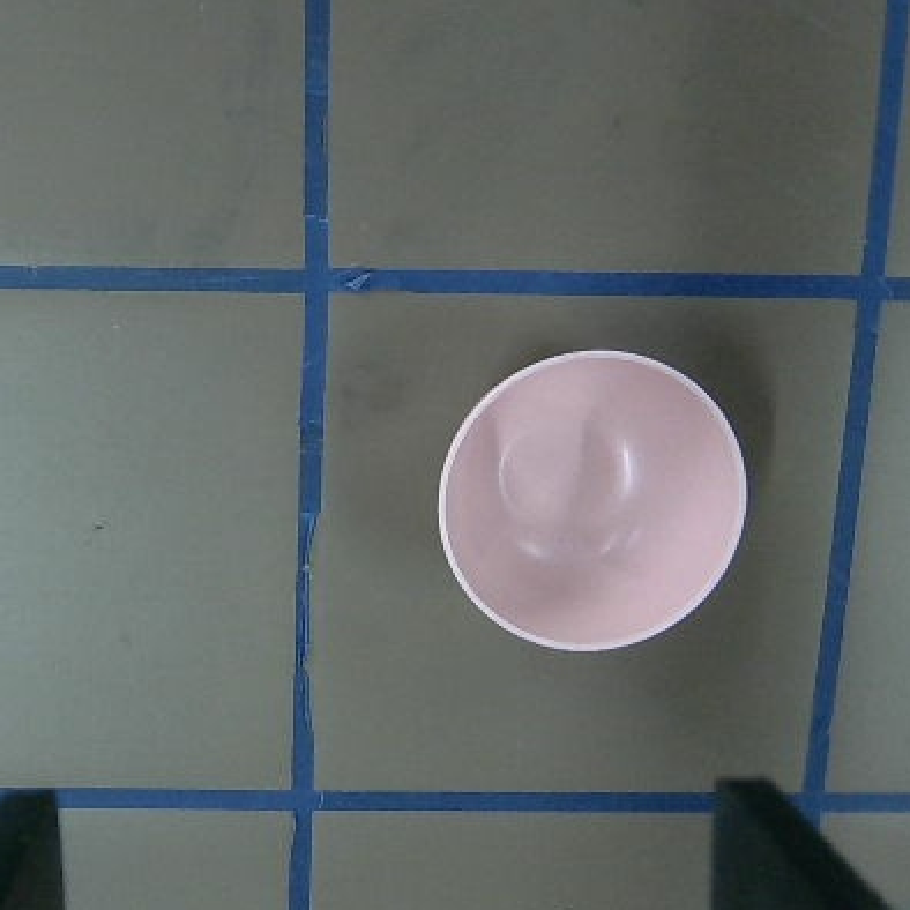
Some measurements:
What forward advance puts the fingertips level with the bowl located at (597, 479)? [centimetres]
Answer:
approximately 30.8 cm
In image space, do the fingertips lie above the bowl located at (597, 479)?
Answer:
no
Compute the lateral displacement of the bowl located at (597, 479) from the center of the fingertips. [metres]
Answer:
right: 0.114 m
